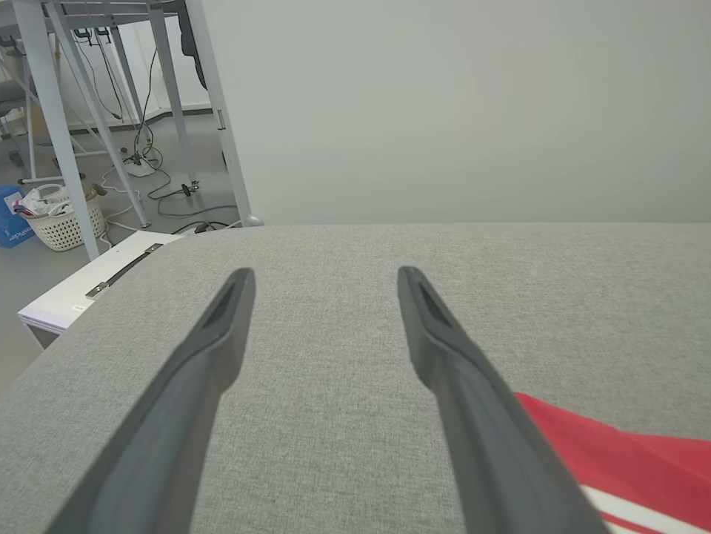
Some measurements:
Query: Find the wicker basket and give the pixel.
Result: (64, 222)
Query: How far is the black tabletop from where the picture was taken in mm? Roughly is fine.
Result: I don't see the black tabletop anywhere in the frame.
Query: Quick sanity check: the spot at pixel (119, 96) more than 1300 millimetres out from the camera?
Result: yep
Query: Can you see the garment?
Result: yep
